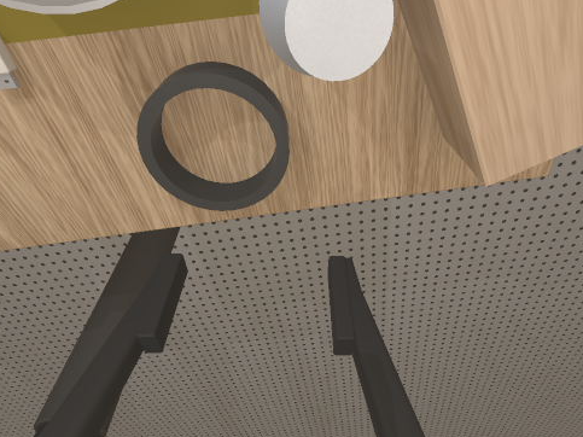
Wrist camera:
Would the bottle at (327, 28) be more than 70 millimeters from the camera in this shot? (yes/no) yes
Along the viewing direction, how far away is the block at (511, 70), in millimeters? 149 millimeters
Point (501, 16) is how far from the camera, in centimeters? 13.6 centimeters
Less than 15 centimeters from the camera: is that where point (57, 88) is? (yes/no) no
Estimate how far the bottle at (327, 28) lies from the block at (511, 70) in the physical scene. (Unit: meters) 0.101 meters
